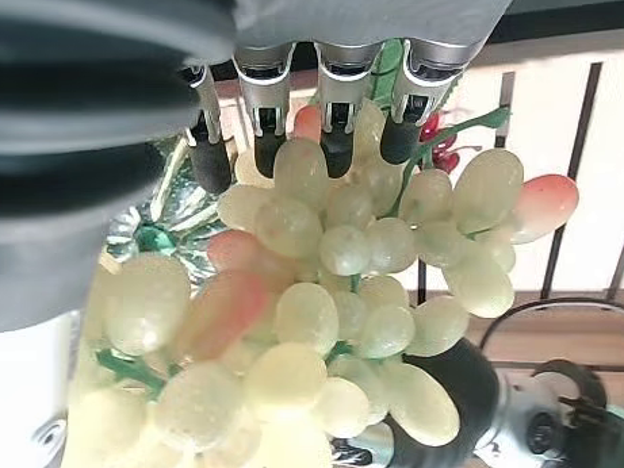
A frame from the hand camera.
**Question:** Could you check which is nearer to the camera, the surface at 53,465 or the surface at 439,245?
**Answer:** surface at 53,465

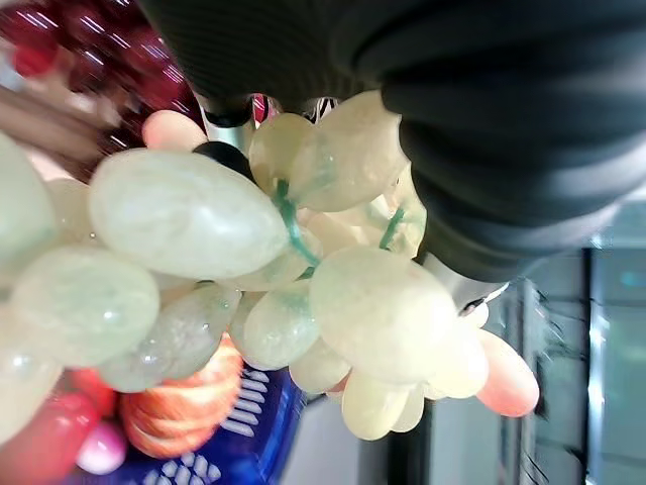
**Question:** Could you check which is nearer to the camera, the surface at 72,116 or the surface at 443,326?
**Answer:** surface at 443,326

